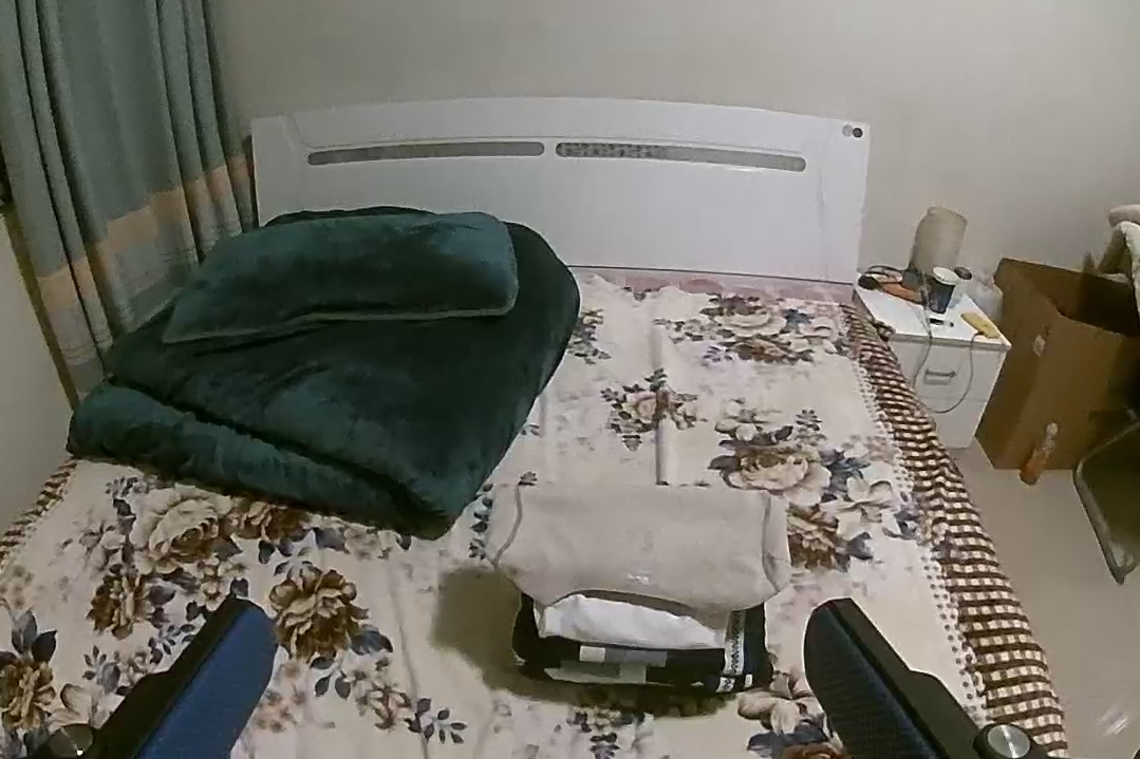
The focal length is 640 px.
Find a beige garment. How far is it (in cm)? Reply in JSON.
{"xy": [691, 547], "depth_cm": 70.2}
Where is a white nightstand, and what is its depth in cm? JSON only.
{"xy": [950, 366], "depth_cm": 157.5}
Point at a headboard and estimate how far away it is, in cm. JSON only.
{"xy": [627, 185], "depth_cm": 173.7}
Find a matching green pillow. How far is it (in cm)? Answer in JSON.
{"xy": [304, 270], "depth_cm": 119.3}
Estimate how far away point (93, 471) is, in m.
1.058
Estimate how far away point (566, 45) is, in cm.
157.7
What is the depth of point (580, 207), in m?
1.789
